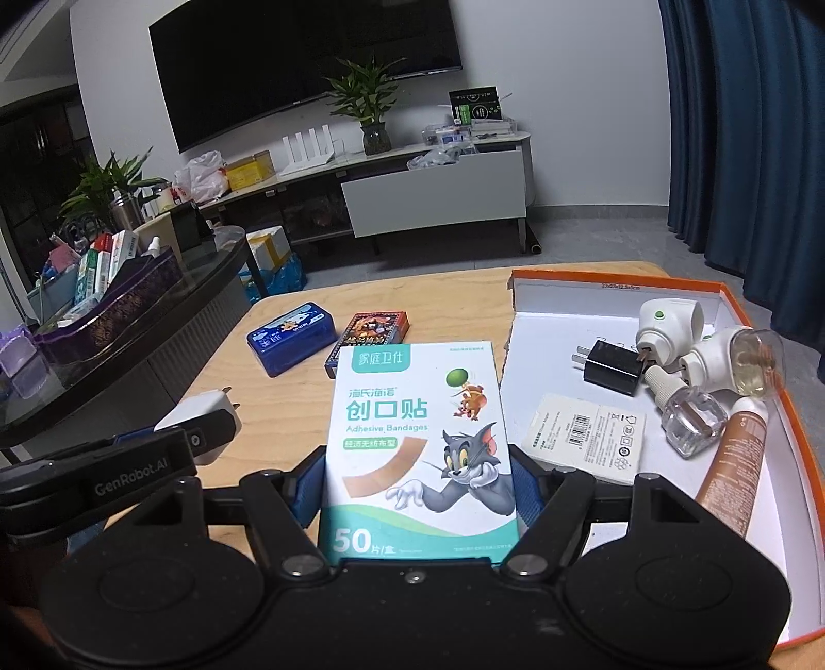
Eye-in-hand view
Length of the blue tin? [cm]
8.8 centimetres.
